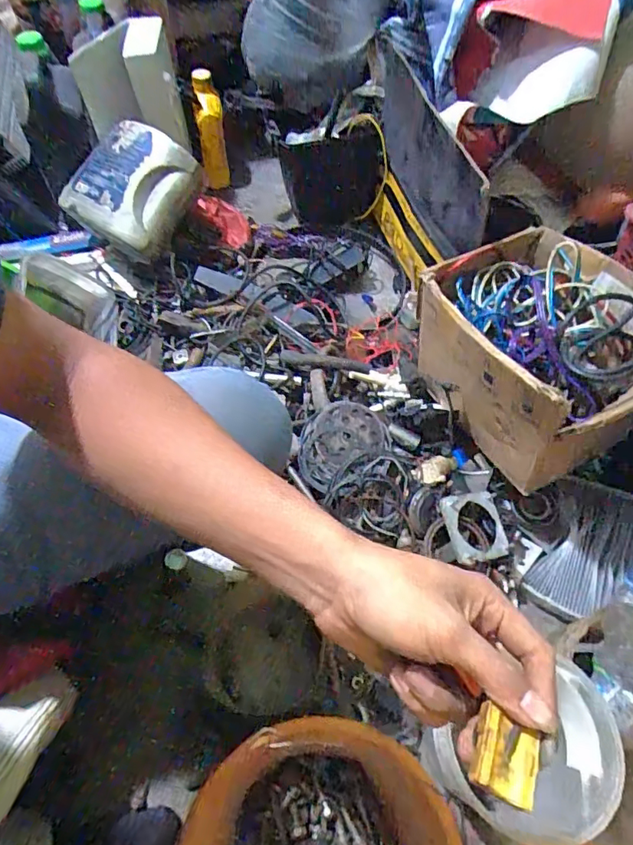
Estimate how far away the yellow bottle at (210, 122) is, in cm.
111.8
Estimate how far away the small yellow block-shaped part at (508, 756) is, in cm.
24.4
